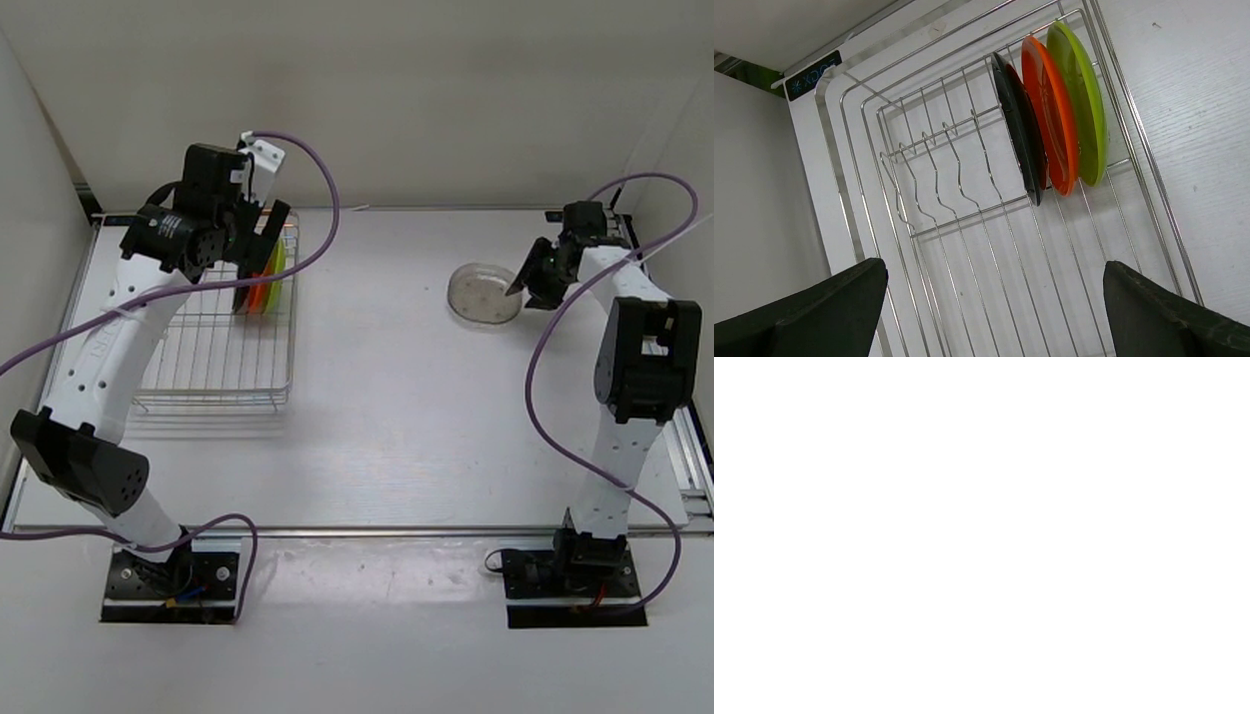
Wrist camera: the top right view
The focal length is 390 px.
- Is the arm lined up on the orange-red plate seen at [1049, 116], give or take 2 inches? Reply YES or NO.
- NO
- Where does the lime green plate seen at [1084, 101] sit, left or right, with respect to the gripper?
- right
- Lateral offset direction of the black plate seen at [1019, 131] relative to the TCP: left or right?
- right
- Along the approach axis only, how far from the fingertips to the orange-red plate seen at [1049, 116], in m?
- roughly 0.205 metres
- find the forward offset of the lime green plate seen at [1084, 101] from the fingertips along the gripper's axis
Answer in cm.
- roughly 18.2 centimetres
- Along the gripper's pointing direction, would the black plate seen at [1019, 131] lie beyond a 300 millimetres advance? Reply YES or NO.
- NO
